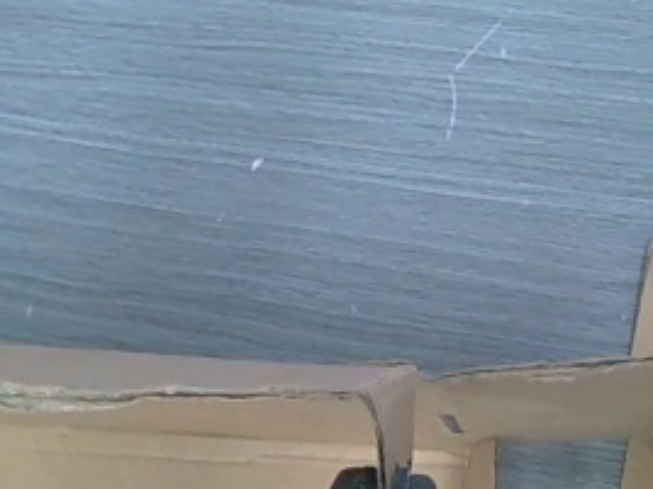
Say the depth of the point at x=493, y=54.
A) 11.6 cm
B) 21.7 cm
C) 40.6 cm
C)
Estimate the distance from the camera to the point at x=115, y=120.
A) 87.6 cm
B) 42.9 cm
B)
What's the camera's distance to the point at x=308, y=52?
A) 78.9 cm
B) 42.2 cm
B)
